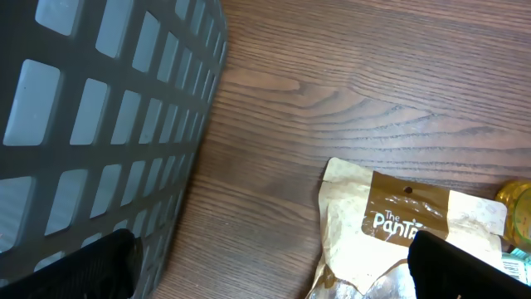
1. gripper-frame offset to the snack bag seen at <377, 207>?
The fingertips will meet the snack bag seen at <377, 207> after a gripper-frame move of 3.9 inches right, 3.1 inches down and 4.8 inches forward.
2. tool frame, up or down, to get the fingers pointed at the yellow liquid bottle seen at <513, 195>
In gripper coordinates, the vertical direction toward the yellow liquid bottle seen at <513, 195> is down.
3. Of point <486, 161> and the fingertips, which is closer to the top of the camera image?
Point <486, 161> is closer to the top edge than the fingertips.
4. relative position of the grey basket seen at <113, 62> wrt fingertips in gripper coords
It needs 2.6 inches left, 2.2 inches up and 1.9 inches forward.
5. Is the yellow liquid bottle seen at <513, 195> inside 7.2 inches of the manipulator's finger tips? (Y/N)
N.
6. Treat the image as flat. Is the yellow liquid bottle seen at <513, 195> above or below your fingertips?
The yellow liquid bottle seen at <513, 195> appears above the fingertips in the image.
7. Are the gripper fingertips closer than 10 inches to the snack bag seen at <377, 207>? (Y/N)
Y.
